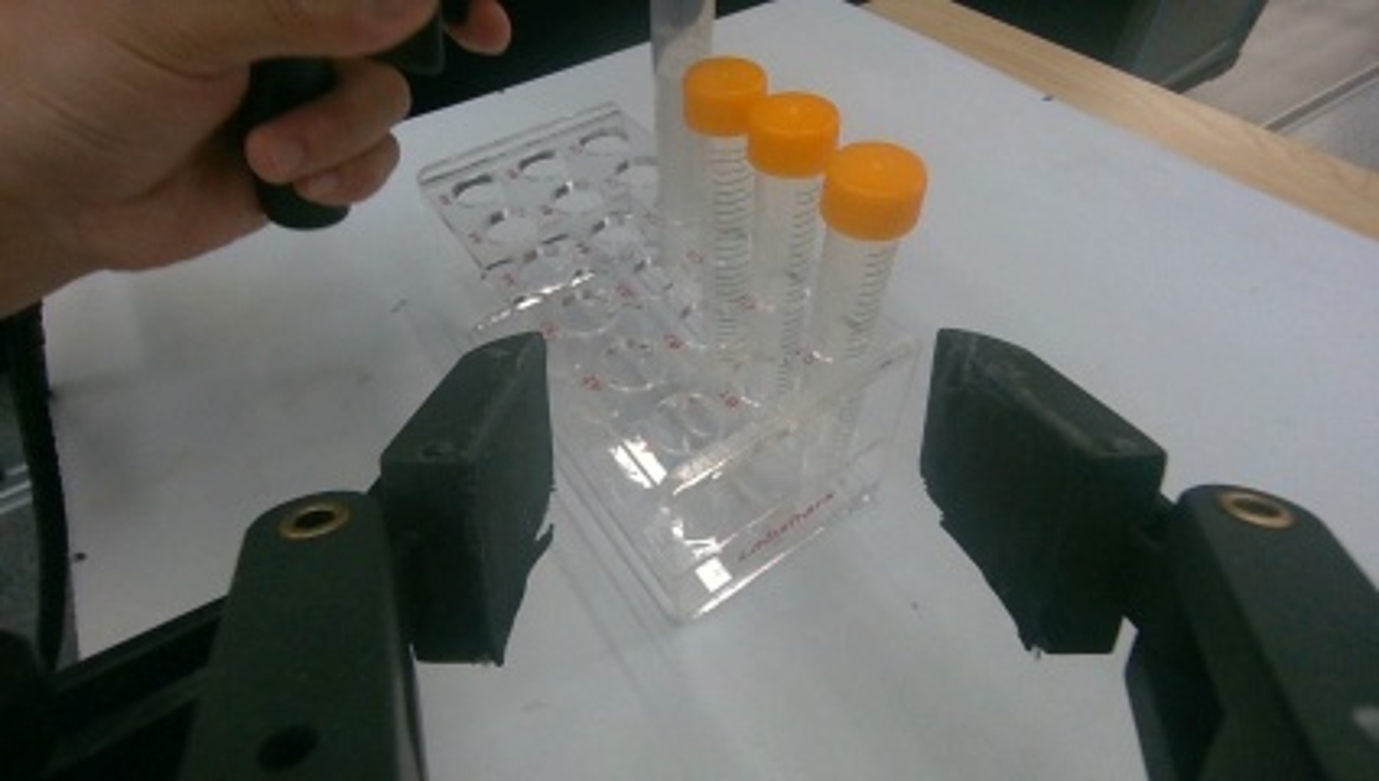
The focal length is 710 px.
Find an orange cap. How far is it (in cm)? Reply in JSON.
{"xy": [879, 177], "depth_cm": 14.3}
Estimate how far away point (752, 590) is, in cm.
21.3
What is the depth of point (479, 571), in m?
0.074
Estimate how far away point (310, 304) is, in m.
0.303
